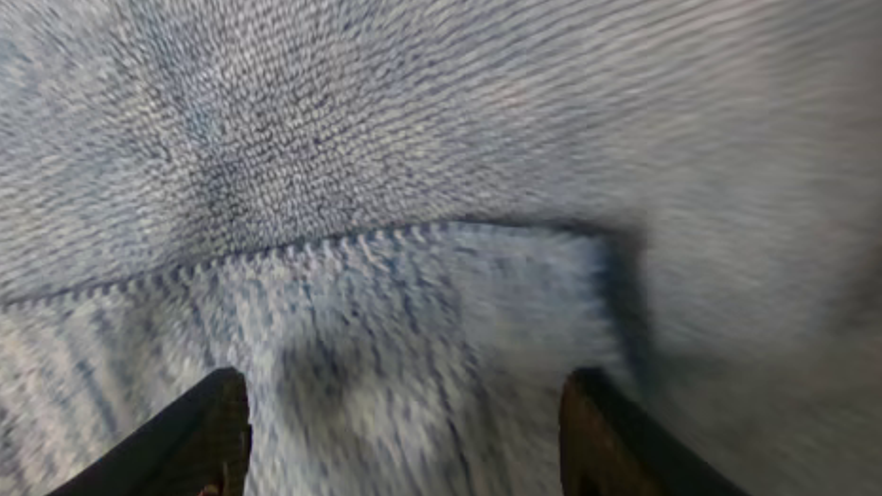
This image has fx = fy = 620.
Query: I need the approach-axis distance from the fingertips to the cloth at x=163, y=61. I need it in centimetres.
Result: Around 3.0 cm
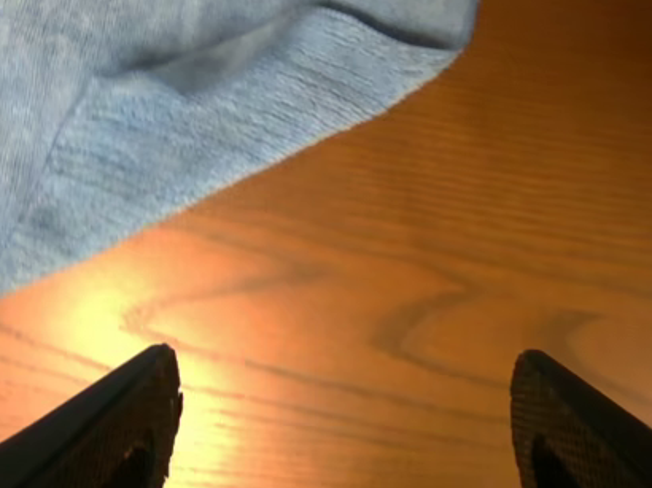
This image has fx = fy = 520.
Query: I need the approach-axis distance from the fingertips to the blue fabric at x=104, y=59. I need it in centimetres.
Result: Around 20.4 cm
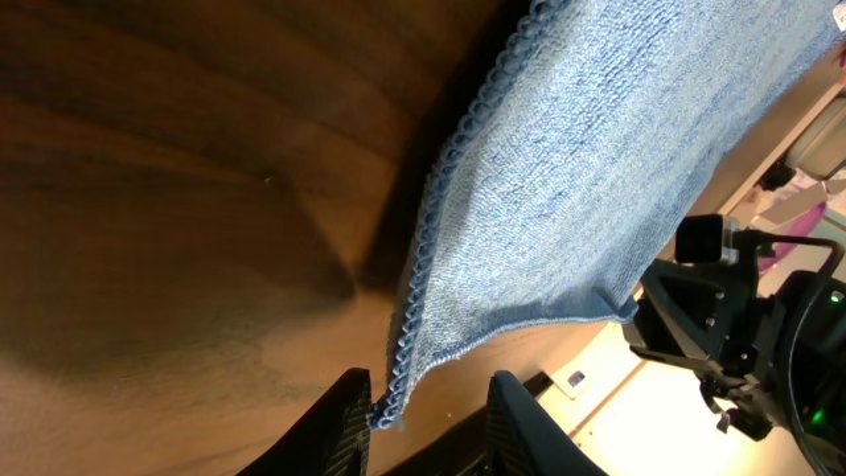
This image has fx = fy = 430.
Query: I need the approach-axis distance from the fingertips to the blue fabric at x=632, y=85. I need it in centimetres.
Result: Around 5.6 cm
